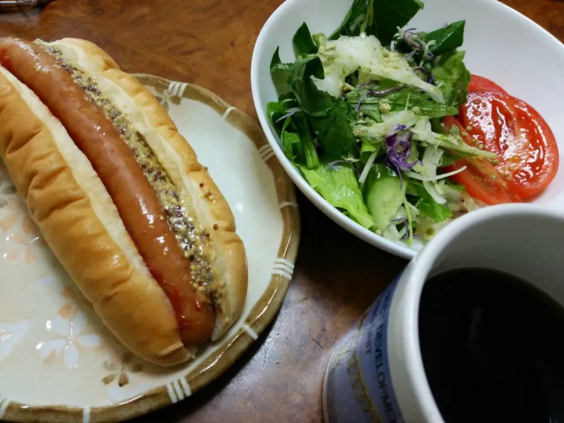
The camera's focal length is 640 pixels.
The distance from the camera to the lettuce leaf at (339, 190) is twenty-nine centimetres.
